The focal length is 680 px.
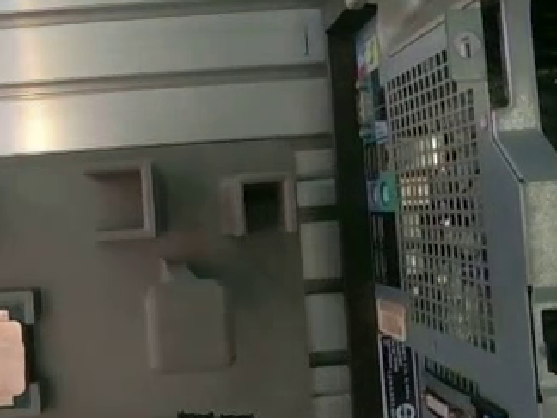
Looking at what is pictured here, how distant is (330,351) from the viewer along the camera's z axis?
0.384 meters

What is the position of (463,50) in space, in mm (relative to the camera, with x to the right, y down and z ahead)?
(60, -52, 233)

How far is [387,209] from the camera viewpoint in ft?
1.120

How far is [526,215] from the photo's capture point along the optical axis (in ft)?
0.721

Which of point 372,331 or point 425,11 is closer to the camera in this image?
point 425,11

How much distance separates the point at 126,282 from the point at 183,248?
0.035 m

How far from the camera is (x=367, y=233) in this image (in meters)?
0.369

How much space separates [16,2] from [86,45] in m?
0.046

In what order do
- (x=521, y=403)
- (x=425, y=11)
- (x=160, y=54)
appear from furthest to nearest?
(x=160, y=54)
(x=425, y=11)
(x=521, y=403)

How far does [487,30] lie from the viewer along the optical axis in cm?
23.6

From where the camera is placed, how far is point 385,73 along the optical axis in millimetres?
327

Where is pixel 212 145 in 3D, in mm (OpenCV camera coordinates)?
(-36, -35, 368)

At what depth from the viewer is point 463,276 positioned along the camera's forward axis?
267 millimetres

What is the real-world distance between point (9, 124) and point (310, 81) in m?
0.167

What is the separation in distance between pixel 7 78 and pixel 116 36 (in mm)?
64

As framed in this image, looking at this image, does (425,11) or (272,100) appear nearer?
(425,11)

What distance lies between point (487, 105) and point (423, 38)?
5.9 centimetres

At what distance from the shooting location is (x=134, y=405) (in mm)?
359

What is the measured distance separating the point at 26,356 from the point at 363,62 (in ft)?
0.754

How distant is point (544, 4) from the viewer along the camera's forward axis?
1.258ft

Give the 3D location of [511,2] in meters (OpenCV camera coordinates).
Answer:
(0.076, -0.069, 0.235)

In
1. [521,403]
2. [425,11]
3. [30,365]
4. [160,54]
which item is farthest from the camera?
[160,54]

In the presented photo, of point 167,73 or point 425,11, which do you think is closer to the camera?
point 425,11
